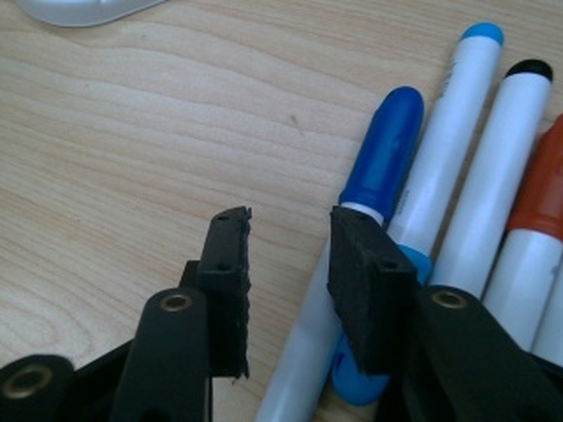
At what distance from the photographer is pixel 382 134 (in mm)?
130

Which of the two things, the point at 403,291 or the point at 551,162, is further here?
the point at 551,162

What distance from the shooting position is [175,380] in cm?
5.1

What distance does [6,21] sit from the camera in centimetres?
16.4

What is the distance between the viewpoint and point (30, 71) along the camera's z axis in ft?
0.513

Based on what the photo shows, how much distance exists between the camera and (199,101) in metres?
0.150

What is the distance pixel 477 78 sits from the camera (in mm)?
135

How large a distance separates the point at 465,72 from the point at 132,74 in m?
0.126

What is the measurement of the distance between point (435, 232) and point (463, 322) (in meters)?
0.063

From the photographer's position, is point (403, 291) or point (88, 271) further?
point (88, 271)

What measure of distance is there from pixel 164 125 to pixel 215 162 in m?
0.026

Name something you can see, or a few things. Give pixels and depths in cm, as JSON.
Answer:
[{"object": "black-capped", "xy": [505, 167], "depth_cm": 12.5}, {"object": "dark-blue-capped marker", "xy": [384, 148], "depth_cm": 12.7}, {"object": "red-orange-capped marker", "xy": [558, 176], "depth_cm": 12.3}, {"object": "light-blue-capped", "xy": [454, 132], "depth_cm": 12.9}]

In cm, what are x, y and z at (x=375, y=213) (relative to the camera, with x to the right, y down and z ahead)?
(2.9, 0.1, 12.2)

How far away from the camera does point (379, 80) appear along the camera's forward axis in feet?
0.491

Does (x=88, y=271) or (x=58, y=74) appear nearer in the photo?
(x=88, y=271)

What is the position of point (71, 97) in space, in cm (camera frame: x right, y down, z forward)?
(-8.7, -4.7, 15.2)

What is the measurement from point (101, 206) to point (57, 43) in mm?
80

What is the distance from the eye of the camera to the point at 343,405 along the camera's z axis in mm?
120
